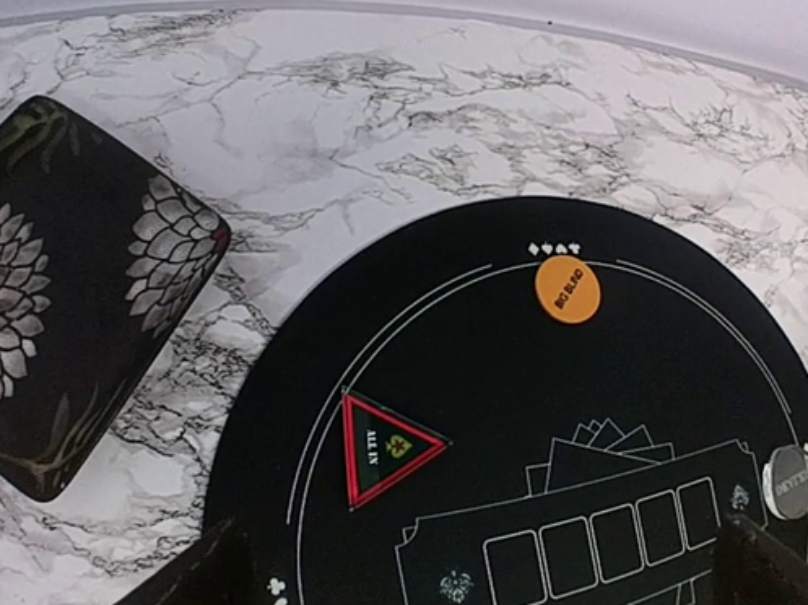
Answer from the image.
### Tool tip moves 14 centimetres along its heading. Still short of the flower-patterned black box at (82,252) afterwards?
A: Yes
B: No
A: Yes

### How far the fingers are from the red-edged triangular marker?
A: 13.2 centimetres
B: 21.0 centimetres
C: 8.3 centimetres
B: 21.0 centimetres

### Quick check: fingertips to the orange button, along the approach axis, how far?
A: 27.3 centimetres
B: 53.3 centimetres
A: 27.3 centimetres

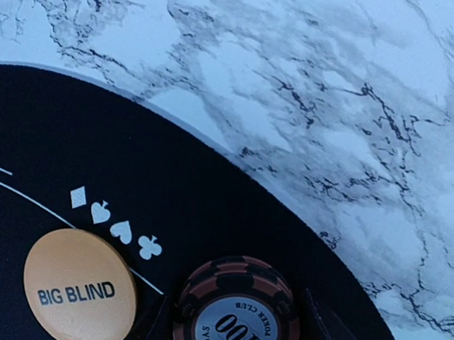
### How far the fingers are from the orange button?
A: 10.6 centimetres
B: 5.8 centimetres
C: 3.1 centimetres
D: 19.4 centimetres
B: 5.8 centimetres

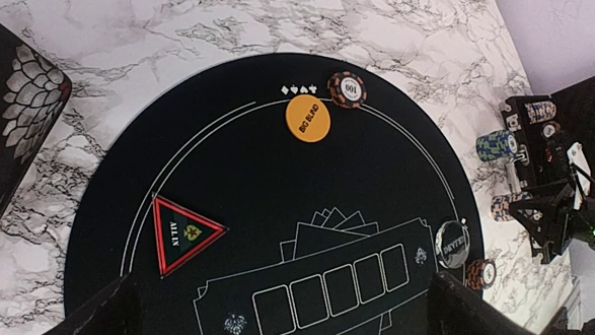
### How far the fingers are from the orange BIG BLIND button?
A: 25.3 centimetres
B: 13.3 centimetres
A: 25.3 centimetres

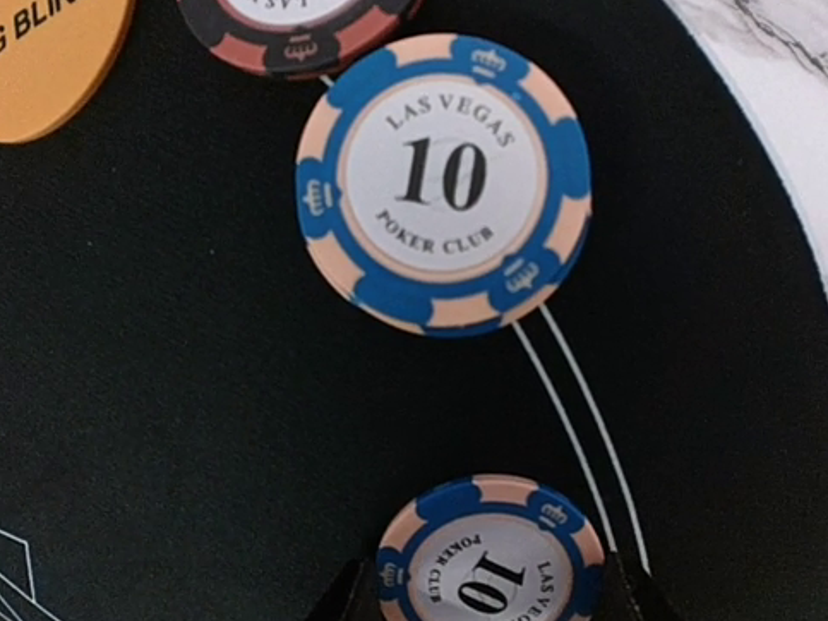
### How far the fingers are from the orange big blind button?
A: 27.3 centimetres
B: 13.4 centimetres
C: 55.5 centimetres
B: 13.4 centimetres

